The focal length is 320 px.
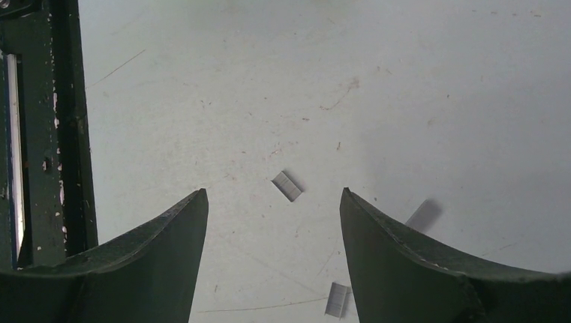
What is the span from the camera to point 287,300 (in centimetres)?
27.1

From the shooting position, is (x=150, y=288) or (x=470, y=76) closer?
(x=150, y=288)

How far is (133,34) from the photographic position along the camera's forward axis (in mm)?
328

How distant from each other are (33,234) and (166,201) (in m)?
0.15

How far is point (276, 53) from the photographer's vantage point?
29.9cm

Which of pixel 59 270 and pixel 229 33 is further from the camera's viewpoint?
pixel 229 33

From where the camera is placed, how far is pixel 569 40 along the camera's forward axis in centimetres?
25.8

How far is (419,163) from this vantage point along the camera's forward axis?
26.6 centimetres

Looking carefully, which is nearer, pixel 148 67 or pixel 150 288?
pixel 150 288

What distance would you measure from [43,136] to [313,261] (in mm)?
304

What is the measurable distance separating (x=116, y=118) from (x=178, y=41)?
0.10 meters

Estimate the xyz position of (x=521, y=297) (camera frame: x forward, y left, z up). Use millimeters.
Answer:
(45, -33, -19)

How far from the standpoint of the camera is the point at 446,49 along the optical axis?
0.27 meters

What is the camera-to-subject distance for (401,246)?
0.09 meters

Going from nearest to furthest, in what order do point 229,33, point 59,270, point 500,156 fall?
point 59,270 → point 500,156 → point 229,33

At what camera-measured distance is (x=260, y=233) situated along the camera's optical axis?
0.28 metres

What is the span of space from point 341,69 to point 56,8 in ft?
1.06

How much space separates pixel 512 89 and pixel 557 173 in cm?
7.2

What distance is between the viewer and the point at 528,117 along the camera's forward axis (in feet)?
0.84

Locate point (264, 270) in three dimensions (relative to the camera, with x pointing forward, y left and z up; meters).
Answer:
(0.277, 0.018, -0.093)

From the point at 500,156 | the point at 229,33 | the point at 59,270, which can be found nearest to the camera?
the point at 59,270

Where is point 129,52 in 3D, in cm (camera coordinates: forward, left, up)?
(32.6, 16.1, 11.3)

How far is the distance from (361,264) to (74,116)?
0.35 metres
